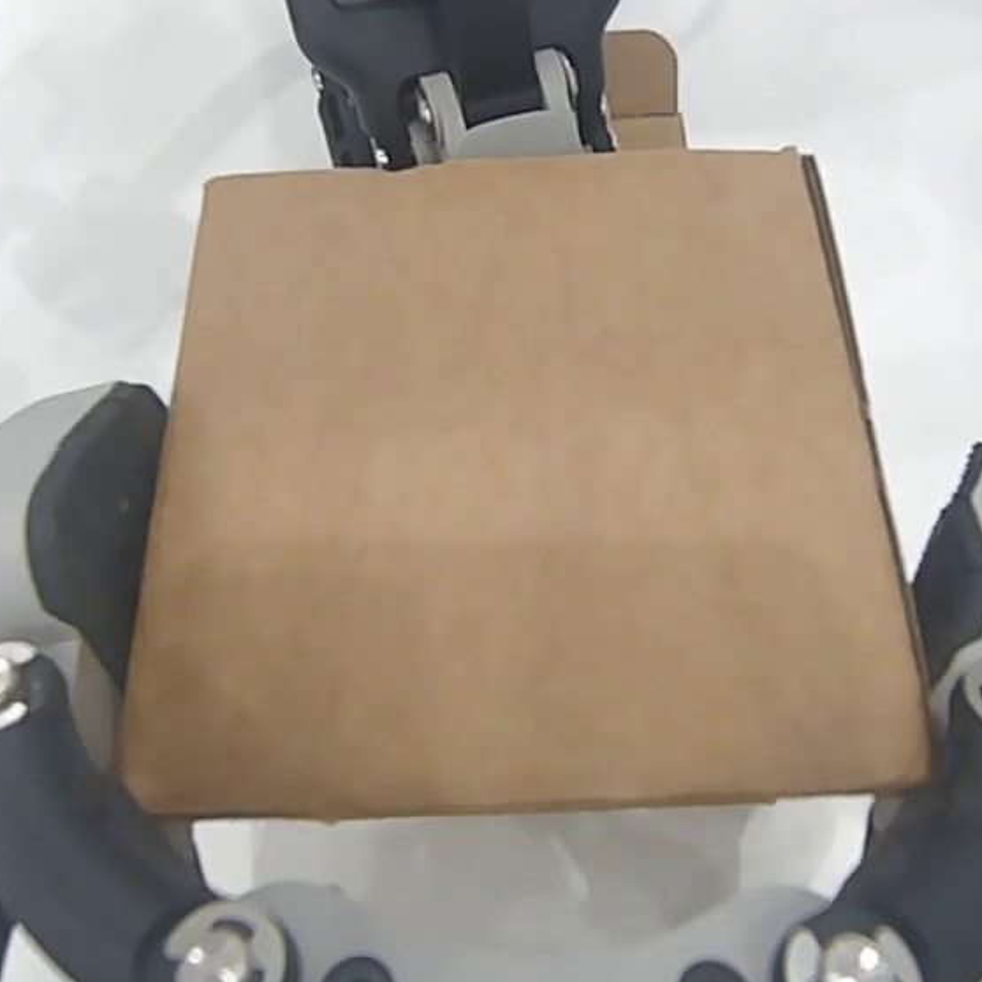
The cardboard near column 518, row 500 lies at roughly 9.3 cm from the camera.
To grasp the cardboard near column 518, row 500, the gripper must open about 8.1 cm.
